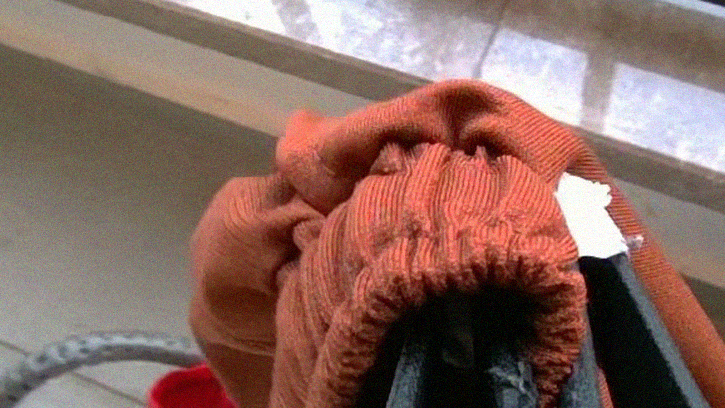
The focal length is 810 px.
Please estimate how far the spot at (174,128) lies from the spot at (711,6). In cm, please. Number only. 50.7
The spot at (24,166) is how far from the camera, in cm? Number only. 82.8
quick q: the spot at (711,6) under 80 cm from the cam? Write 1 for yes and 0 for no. 1
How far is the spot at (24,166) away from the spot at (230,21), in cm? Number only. 40.3
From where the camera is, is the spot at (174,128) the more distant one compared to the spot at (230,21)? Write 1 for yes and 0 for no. 1
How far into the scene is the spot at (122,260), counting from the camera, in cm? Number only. 77.4
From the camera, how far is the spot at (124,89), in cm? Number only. 76.8
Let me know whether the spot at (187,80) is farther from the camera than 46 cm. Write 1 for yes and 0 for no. 1
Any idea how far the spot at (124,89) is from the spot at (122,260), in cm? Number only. 15.4
